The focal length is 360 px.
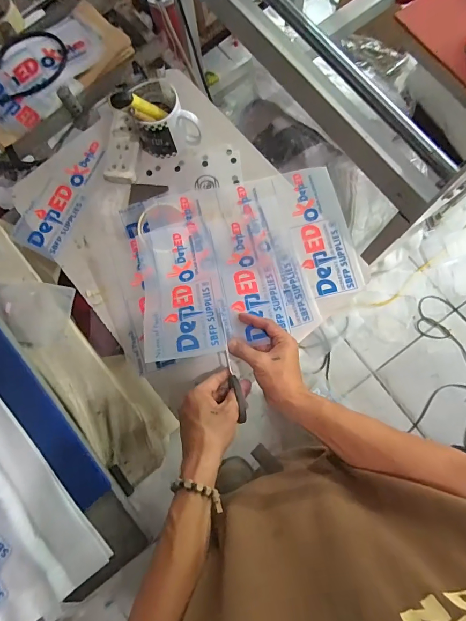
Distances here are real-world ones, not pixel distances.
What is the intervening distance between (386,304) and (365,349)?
7.24 inches

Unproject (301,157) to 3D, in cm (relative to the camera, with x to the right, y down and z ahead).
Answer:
(21.4, -48.0, 112.9)

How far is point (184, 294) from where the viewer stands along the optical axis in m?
0.569

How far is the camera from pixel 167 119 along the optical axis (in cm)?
57.0

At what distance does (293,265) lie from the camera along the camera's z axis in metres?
0.608

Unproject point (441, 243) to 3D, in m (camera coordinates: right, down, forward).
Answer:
(0.784, -0.253, 1.353)

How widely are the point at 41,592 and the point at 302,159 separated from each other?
1160mm

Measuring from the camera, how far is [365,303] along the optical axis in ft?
4.312

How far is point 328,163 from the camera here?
1.113m

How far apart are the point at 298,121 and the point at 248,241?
2.273ft

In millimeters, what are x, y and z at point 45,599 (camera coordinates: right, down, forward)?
(-220, 340, 421)

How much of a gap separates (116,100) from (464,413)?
137.7 centimetres

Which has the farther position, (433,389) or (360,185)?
(433,389)

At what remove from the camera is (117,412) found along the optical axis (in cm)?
59.0

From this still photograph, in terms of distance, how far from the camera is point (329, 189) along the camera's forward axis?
62.5cm

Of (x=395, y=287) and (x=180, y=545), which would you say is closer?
(x=180, y=545)

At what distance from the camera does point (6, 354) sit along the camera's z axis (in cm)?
47.8

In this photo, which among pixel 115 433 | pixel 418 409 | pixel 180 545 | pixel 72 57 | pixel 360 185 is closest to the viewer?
pixel 180 545

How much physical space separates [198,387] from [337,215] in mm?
373

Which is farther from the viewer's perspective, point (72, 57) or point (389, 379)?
point (389, 379)

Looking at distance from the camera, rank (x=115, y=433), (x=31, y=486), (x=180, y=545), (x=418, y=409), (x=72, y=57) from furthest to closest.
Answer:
(x=418, y=409)
(x=72, y=57)
(x=115, y=433)
(x=31, y=486)
(x=180, y=545)

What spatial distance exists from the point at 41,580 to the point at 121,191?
0.573 meters

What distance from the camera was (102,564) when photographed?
427mm
